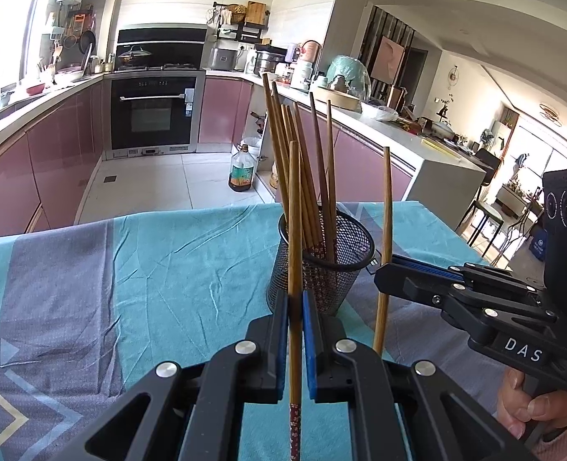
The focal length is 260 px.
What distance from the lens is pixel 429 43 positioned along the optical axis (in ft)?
8.736

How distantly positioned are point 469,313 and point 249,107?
6.549 ft

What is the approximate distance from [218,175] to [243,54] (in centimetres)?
124.4

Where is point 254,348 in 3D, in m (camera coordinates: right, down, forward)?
(-0.009, 0.035, 0.071)

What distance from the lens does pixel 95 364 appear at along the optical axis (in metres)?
0.142

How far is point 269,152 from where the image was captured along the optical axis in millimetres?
1674

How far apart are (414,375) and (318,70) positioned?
68.65 inches

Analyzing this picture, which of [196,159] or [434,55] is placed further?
[434,55]

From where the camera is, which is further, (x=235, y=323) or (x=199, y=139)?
(x=199, y=139)

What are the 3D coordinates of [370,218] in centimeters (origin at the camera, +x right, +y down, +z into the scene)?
(14.4, -2.0, 41.0)

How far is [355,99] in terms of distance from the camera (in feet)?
3.154

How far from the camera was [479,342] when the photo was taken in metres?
0.070

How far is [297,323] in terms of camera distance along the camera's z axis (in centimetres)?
10.3

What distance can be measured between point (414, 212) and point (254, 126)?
157.2cm

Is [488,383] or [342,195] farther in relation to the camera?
[342,195]

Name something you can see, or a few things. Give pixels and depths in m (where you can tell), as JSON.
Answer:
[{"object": "oven", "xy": [153, 112], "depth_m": 1.713}, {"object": "floor", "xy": [211, 179], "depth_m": 1.783}, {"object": "black mesh cup", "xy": [326, 269]}, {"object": "wooden chopstick", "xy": [295, 254], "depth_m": 0.119}]

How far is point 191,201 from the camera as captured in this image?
152.2 cm

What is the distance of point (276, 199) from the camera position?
1.483 meters
